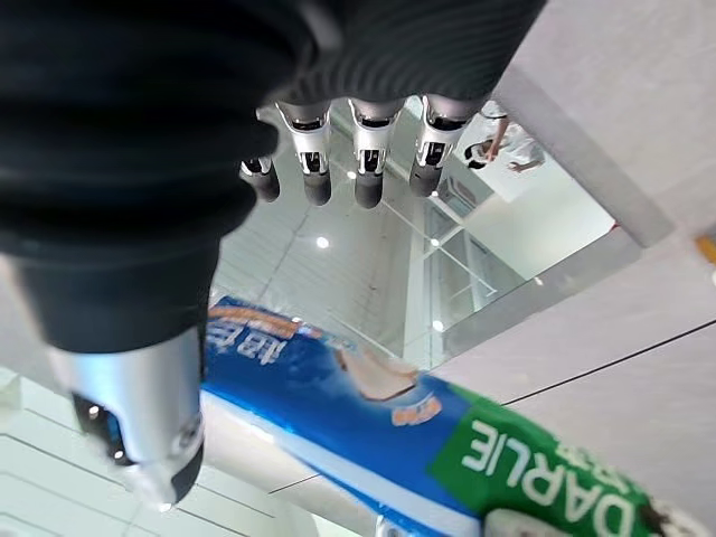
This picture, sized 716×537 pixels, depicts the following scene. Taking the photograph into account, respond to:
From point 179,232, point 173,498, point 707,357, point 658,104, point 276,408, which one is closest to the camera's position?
point 179,232

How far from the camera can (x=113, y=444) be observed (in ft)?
0.254

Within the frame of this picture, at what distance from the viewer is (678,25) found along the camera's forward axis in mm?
376

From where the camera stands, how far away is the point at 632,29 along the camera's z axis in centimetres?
39.1

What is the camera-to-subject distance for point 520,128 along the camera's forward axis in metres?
0.489

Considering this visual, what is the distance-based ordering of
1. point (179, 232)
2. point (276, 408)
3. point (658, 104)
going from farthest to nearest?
point (658, 104), point (276, 408), point (179, 232)

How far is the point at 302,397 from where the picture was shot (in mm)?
133

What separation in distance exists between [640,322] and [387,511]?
746mm

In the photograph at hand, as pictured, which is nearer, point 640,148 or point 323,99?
point 323,99

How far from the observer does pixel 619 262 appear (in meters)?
0.583

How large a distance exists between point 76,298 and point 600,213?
0.652 metres

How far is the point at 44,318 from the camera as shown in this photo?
0.066m

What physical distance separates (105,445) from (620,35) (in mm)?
585

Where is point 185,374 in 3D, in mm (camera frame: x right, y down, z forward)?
(-36, 20, 80)

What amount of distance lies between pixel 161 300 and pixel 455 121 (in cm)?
12.9

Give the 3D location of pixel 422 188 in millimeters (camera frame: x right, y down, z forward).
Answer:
(46, -55, 200)

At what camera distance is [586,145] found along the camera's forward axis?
1.589 feet

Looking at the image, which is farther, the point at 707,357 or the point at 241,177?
the point at 707,357

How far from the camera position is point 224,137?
2.37 inches

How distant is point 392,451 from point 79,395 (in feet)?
0.294

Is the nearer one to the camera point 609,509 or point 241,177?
point 241,177

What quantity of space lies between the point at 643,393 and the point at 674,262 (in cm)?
30.4

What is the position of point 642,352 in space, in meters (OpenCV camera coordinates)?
(0.554, 0.126, 0.648)
